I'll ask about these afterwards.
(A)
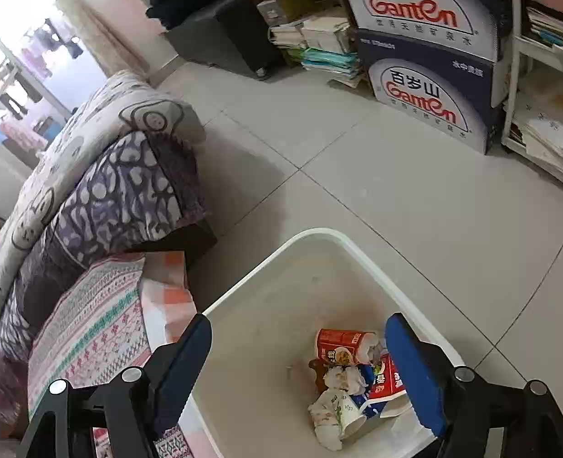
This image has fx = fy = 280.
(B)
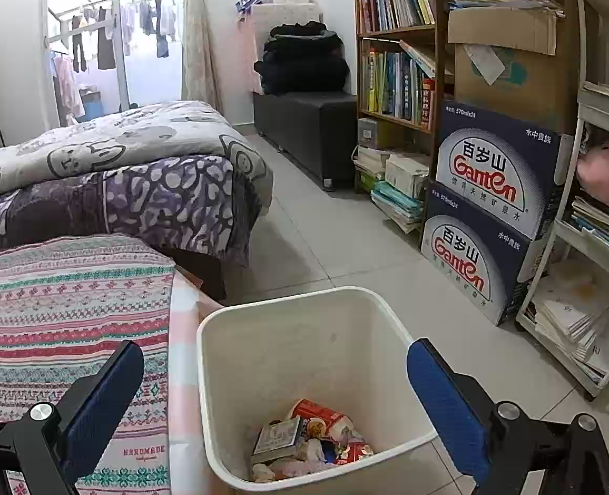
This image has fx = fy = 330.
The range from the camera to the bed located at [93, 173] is 59.0 centimeters.
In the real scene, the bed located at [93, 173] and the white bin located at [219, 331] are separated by 49.8 centimeters, point to point.
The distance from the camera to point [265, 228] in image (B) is 112.2 centimeters.
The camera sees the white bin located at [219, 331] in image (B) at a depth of 36.8 centimeters.
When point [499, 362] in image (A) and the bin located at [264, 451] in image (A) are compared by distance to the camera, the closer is the bin located at [264, 451] in image (A).
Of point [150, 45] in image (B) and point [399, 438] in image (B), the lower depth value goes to point [399, 438] in image (B).
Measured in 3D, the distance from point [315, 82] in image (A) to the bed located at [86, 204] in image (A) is 83.1 centimeters.
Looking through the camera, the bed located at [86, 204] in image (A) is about 44.9 centimeters away.
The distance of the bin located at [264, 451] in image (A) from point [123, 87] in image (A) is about 95.5 centimeters.
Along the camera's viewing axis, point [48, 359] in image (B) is 27.6 centimeters out.
